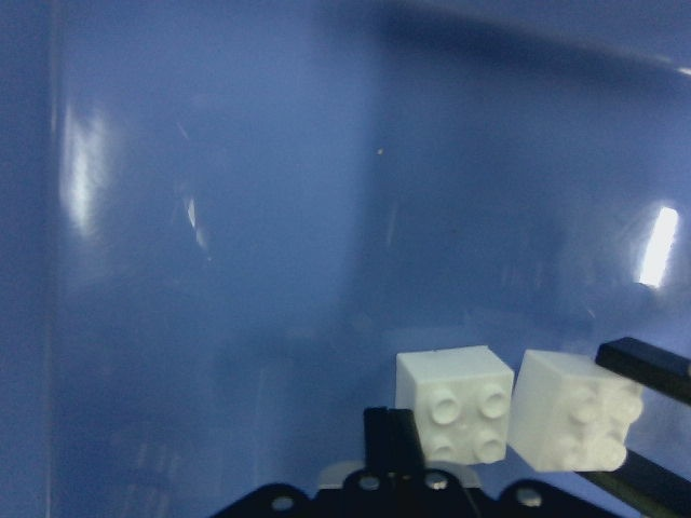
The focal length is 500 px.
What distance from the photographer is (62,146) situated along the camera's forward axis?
0.419ft

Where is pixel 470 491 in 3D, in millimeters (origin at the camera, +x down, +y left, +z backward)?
(53, -28, -114)

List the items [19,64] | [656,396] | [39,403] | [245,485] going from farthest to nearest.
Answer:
[656,396], [245,485], [39,403], [19,64]

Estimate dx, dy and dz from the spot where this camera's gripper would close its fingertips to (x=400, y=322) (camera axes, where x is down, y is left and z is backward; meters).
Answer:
(-0.038, -0.004, -0.002)

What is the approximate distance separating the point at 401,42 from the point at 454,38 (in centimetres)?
1.6

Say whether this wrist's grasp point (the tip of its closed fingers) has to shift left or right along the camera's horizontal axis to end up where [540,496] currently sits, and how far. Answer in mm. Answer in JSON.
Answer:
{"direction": "right", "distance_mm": 27}

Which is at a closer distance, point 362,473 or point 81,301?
point 362,473

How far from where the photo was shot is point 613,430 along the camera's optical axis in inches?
6.17

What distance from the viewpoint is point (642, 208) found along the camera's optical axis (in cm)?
17.1

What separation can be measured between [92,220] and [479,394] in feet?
0.398

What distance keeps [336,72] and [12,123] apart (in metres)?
0.080

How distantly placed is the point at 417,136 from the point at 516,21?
0.141ft

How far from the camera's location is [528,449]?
159 millimetres

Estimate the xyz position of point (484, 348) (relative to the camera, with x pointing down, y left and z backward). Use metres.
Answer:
(0.029, -0.046, -0.170)

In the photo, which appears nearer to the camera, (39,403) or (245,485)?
(39,403)

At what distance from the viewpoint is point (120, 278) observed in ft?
0.461

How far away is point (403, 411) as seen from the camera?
6.01 inches

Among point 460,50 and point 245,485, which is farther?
point 245,485

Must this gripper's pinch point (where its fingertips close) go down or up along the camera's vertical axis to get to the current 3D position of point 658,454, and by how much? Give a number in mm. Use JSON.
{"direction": "down", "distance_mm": 22}

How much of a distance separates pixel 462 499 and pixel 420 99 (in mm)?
105

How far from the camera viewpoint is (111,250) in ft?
0.453

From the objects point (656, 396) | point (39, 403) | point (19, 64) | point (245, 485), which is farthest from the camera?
point (656, 396)

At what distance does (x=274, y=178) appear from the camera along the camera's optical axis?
143mm

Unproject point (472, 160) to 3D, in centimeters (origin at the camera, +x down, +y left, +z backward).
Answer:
(-3.1, -3.8, -15.4)

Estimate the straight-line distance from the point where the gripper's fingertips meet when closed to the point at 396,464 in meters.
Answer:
0.037

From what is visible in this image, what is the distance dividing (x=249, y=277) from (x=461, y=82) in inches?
3.34

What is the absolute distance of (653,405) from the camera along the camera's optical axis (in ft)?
0.642
